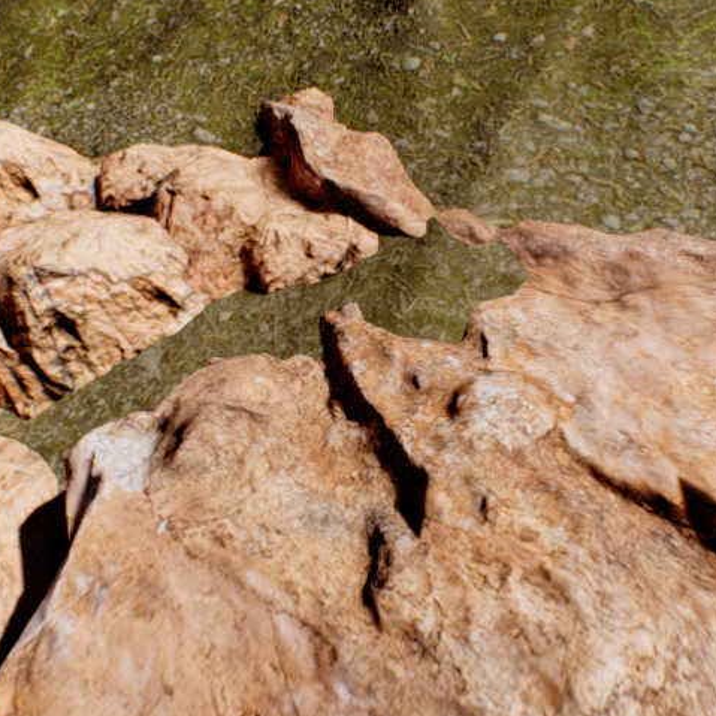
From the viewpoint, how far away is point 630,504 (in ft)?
53.7

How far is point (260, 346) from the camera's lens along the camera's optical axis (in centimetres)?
2609

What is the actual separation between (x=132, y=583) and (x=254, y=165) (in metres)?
27.0

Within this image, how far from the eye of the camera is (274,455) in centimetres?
1901

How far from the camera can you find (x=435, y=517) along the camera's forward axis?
1570 cm

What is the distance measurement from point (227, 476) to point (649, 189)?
83.6ft

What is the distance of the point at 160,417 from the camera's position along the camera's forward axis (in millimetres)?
20952

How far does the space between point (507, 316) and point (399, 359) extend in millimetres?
5560

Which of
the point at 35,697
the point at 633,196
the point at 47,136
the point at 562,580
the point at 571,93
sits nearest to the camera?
the point at 562,580

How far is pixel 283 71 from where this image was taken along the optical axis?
37.3 meters

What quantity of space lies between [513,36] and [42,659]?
41.6 meters

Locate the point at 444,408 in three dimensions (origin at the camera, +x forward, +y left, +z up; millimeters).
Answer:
(18785, -3390, -1914)

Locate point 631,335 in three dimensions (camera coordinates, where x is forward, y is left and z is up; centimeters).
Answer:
(2034, -1177, 102)

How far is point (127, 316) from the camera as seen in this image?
27.2 metres

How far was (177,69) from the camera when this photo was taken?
128 feet

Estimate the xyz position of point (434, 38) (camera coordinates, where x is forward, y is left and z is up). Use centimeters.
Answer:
(3386, -569, 2391)

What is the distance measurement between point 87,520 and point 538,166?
27390 millimetres

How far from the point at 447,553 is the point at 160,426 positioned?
12715 millimetres

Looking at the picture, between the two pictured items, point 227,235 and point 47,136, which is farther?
point 47,136

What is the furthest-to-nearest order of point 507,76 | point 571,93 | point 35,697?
1. point 507,76
2. point 571,93
3. point 35,697

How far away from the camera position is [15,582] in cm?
2200

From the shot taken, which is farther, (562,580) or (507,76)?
(507,76)

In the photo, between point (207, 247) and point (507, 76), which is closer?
point (207, 247)
